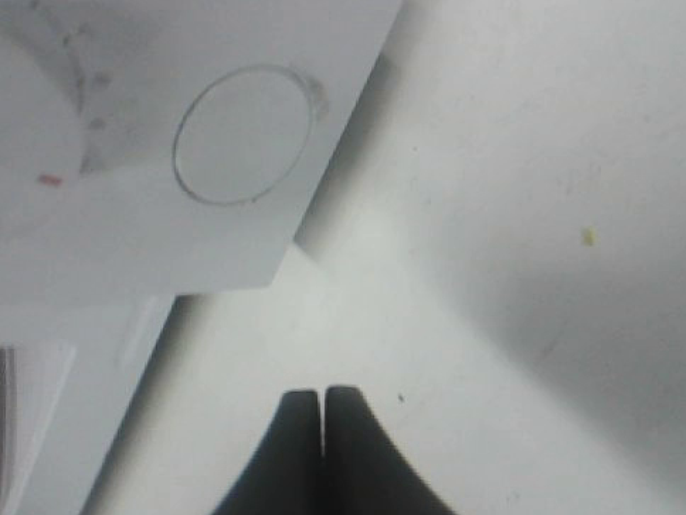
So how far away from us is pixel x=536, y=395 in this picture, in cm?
Approx. 15.4 centimeters
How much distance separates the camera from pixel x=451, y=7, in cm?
Approx. 17.0 centimeters
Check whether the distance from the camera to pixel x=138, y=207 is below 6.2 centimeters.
Nope
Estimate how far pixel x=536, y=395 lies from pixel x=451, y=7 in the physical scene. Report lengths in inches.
Approx. 3.6 inches
